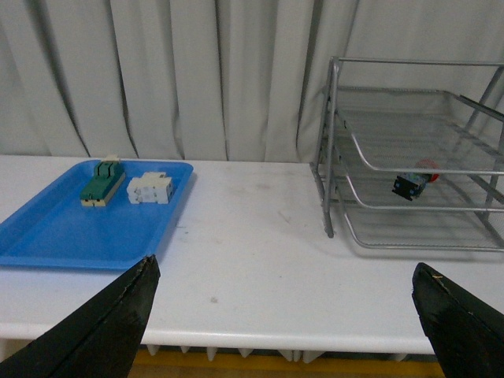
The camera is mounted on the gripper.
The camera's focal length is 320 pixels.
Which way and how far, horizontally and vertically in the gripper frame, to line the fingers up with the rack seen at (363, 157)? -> It's 13.4 cm to the right and 9.1 cm down in the gripper's frame.
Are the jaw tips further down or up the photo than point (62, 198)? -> In the photo, the jaw tips appear further down.
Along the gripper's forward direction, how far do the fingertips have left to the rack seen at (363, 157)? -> Still 29.2 cm.
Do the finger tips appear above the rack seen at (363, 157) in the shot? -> No.
